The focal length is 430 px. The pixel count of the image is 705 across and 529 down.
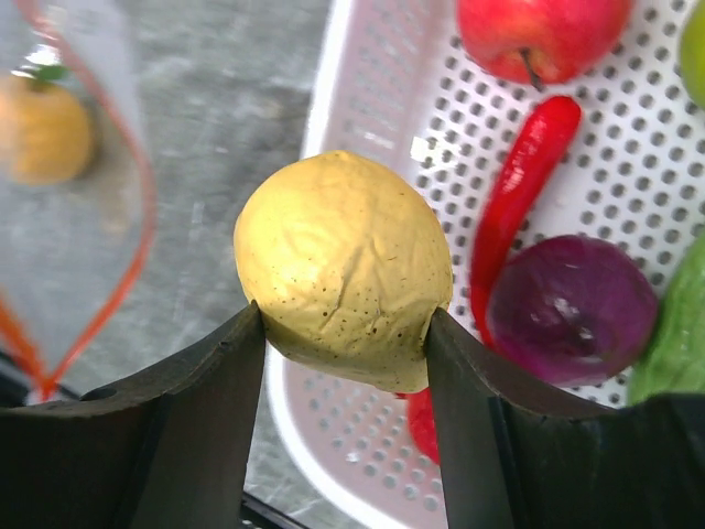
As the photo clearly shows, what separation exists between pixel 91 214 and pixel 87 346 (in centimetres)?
12.1

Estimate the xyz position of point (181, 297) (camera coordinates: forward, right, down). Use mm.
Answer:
(349, -145, 28)

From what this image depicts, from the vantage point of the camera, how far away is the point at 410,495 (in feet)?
0.74

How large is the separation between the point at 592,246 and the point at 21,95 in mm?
385

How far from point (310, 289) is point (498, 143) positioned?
17.8cm

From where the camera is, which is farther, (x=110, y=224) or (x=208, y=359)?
(x=110, y=224)

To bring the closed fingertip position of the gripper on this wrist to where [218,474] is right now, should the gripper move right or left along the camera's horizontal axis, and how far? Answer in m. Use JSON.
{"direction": "left", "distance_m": 0.027}

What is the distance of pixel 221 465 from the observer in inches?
3.88

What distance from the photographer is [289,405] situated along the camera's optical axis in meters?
0.22

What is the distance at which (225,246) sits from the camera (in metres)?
0.33

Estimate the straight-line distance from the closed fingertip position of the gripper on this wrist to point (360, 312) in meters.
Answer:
0.03

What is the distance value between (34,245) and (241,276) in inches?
14.64

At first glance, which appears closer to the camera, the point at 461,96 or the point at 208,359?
the point at 208,359

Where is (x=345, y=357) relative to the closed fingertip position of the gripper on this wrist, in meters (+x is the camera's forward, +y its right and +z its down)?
(-0.017, 0.001, 0.011)

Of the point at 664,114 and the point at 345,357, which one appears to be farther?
the point at 664,114

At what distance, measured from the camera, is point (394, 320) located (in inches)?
5.01

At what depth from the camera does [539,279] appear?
0.668 feet

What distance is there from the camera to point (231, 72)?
12.27 inches

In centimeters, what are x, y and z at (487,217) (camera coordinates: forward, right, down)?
(23.6, 6.9, -2.4)

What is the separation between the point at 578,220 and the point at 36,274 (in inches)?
18.06

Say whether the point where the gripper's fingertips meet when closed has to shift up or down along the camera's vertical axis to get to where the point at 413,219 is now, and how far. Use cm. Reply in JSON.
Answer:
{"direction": "up", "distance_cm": 3.1}

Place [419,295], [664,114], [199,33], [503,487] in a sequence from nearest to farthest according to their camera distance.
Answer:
[503,487], [419,295], [664,114], [199,33]

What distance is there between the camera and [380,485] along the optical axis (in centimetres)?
22.5

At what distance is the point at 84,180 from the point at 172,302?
5.32 inches

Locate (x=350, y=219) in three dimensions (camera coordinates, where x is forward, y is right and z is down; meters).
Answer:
(0.126, -0.003, -0.012)

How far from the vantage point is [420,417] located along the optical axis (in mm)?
229

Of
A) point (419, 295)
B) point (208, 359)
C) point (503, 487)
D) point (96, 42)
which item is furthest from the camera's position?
point (96, 42)
